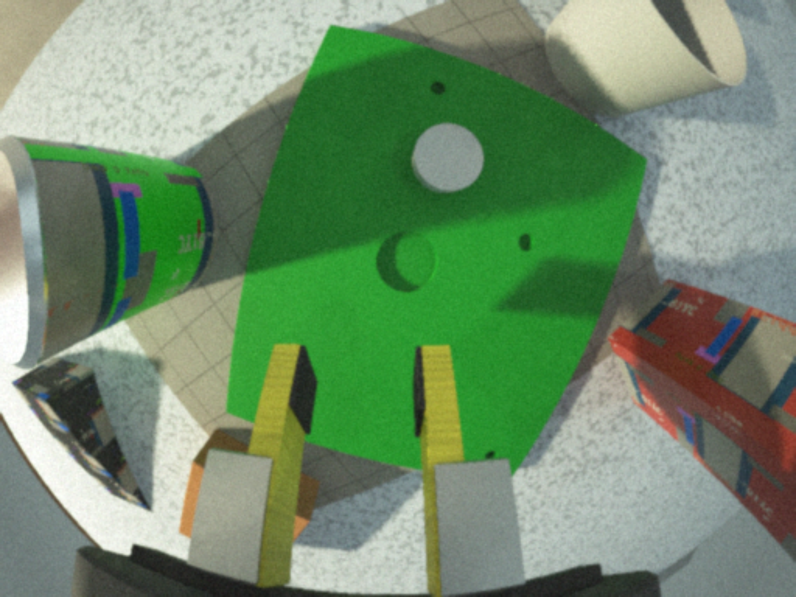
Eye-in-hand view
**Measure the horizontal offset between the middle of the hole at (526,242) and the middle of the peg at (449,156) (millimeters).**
53

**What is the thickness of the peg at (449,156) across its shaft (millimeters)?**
28

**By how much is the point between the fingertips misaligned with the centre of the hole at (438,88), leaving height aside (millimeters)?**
113

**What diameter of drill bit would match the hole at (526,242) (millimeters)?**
8

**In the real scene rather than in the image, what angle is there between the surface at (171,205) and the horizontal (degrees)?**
90

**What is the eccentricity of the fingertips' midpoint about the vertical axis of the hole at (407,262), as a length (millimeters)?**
33

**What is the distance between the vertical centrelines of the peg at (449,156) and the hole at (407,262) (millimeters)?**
48

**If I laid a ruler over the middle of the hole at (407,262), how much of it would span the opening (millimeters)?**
27

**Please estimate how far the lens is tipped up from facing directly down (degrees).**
14

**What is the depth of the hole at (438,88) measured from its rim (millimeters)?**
4

